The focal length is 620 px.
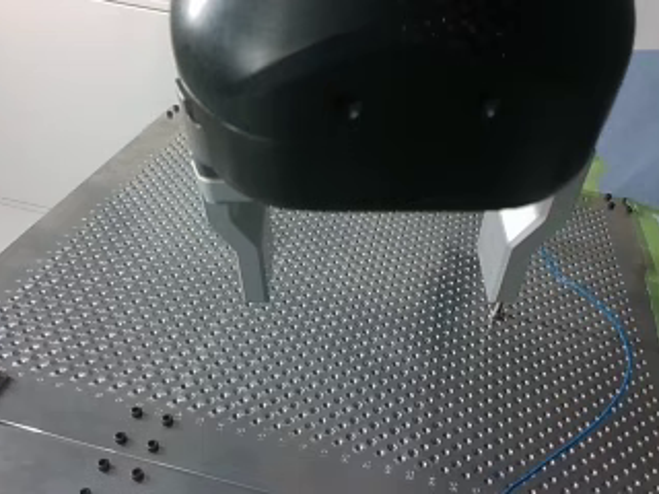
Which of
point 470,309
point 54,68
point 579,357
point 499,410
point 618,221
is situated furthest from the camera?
point 54,68

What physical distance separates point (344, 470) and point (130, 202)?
50.1cm

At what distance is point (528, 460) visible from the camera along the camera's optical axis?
589 millimetres

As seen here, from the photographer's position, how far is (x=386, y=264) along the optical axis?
82.5 cm

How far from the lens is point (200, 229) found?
83.7cm

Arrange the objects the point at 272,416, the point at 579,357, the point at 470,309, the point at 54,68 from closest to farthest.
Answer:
the point at 272,416
the point at 579,357
the point at 470,309
the point at 54,68

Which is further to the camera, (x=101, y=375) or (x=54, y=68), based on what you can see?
(x=54, y=68)

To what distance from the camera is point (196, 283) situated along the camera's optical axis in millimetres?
744

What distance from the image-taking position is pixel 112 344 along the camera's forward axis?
0.646 meters

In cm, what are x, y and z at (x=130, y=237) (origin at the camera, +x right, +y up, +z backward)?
(-25.4, 1.2, -80.4)

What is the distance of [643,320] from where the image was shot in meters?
0.795

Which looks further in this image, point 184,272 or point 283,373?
point 184,272

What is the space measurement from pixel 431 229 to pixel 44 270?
20.31 inches

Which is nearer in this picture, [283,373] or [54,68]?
[283,373]

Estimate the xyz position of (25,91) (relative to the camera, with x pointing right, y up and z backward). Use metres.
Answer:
(-0.832, 0.425, -1.737)

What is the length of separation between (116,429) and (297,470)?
0.168 meters

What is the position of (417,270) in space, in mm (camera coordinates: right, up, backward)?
(115, -31, -822)

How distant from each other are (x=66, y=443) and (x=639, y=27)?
152.2 cm

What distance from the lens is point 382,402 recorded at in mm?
625

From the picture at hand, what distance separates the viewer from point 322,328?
70.5cm

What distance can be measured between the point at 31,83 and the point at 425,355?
1.486 metres

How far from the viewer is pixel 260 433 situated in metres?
0.576

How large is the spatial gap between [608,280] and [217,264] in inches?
20.76
